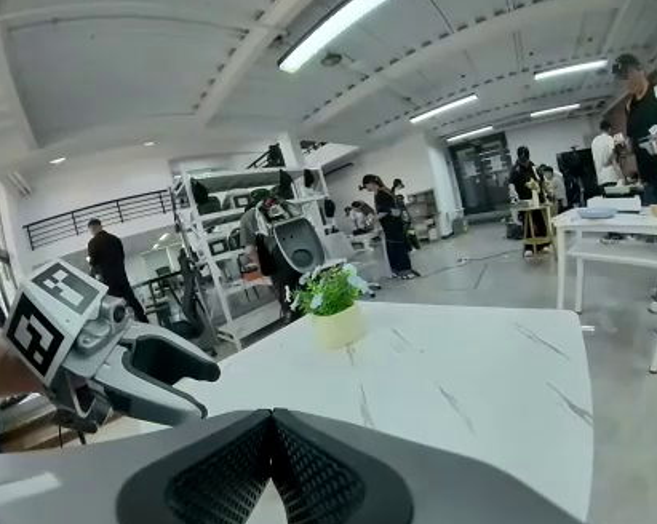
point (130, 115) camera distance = 77.6 in.
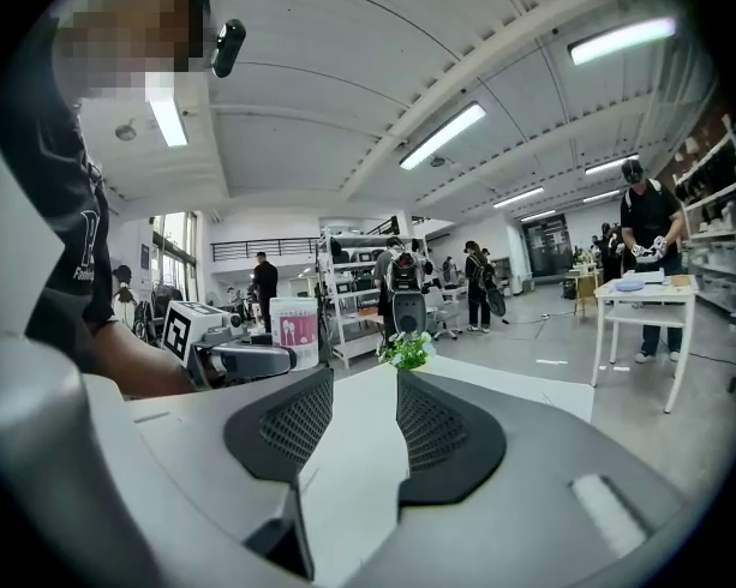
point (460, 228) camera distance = 200.7 in.
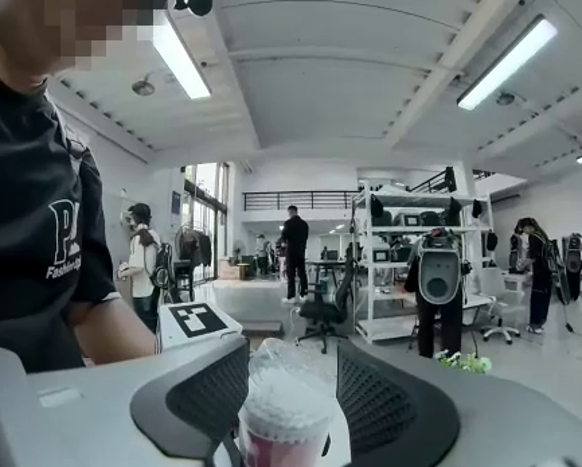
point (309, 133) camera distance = 112.3 in.
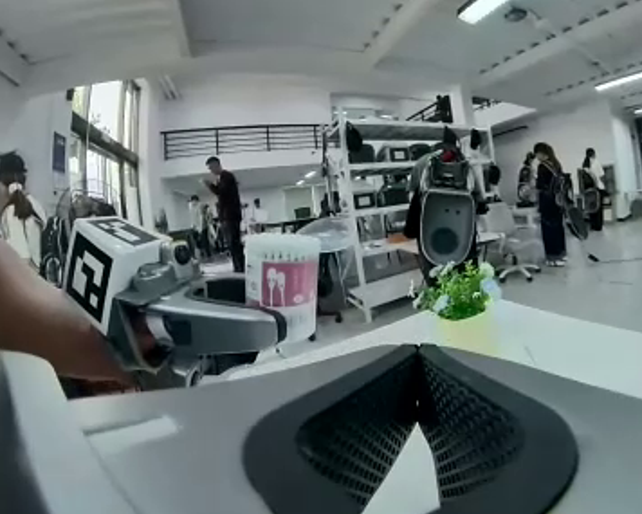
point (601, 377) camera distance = 10.5 in.
